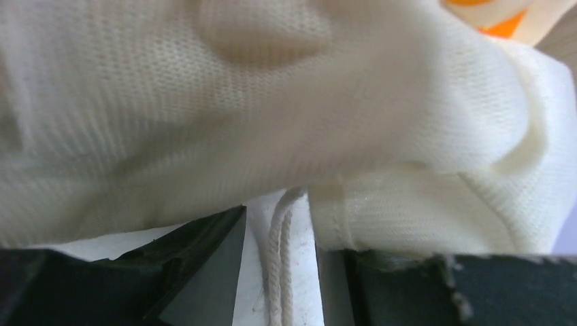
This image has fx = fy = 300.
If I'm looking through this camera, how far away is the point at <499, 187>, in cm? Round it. 7 centimetres, roughly.
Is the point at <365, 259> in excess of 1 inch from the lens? Yes
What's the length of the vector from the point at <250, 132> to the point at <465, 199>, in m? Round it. 0.05 metres
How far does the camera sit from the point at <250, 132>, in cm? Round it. Close to 7 centimetres.
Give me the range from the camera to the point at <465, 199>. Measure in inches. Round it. Somewhere near 3 inches.
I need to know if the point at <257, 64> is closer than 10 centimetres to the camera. Yes
